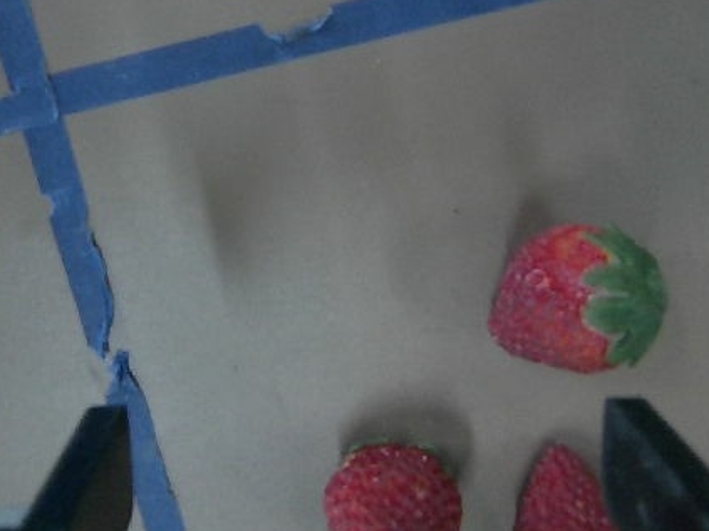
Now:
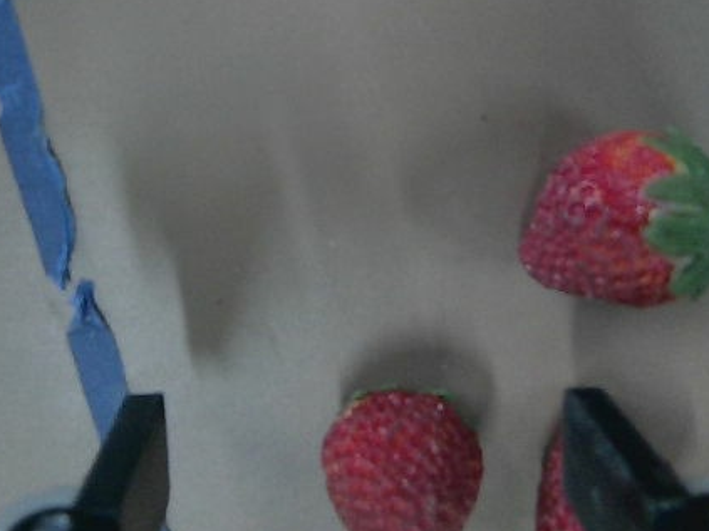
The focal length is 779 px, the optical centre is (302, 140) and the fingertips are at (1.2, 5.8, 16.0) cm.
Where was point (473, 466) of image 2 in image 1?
[453, 510]
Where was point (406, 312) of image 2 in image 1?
[395, 375]
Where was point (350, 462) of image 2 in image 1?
[348, 507]
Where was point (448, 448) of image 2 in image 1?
[430, 494]
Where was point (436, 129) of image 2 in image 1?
[417, 221]
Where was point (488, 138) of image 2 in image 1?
[461, 228]
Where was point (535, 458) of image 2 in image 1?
[510, 501]
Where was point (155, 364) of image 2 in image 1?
[180, 422]
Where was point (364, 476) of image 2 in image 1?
[359, 519]
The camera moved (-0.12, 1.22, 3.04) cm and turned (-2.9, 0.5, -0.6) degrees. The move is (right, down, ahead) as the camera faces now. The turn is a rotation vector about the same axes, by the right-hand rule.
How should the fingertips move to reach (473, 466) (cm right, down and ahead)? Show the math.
Match in image 1: (453, 510)
Lens distortion: small
Corrected for the turn = (453, 510) rotated by (2.9, -0.5, 0.6) degrees = (439, 464)
Disparity in x = 439 - 473 = -34 px
Pixels from centre = 439 - 302 = 137 px
Depth = (focal length × move right - pixels from centre × move ahead) / disparity = (779 × (-0.12) - 137 × 3.04) / (-34) = (-93.48 - 416.48) / (-34) = -509.96 / (-34) = 15.0 cm
Right of the camera = (x - centre x) × depth / focal length = (473 - 302) × 15.0 / 779 = 3.3 cm
Down from the camera = (y - centre y) × depth / focal length = (466 - 140) × 15.0 / 779 = 6.3 cm
From the fingertips = (right, down, depth) - fingertips = (3.3, 6.3, 15.0) - (1.2, 5.8, 16.0) = (2.1, 0.5, -1.0) cm
Is that point where the fingertips would close? maybe
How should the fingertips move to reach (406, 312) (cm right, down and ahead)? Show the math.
Match in image 1: (395, 375)
Lens distortion: small
Corrected for the turn = (395, 375) rotated by (2.9, -0.5, 0.6) degrees = (385, 333)
Disparity in x = 385 - 406 = -21 px
Pixels from centre = 385 - 302 = 83 px
Depth = (focal length × move right - pixels from centre × move ahead) / disparity = (779 × (-0.12) - 83 × 3.04) / (-21) = (-93.48 - 252.32) / (-21) = -345.8 / (-21) = 16.5 cm
Right of the camera = (x - centre x) × depth / focal length = (406 - 302) × 16.5 / 779 = 2.2 cm
Down from the camera = (y - centre y) × depth / focal length = (312 - 140) × 16.5 / 779 = 3.6 cm
From the fingertips = (right, down, depth) - fingertips = (2.2, 3.6, 16.5) - (1.2, 5.8, 16.0) = (1.0, -2.2, 0.5) cm
Is that point where the fingertips would close? no
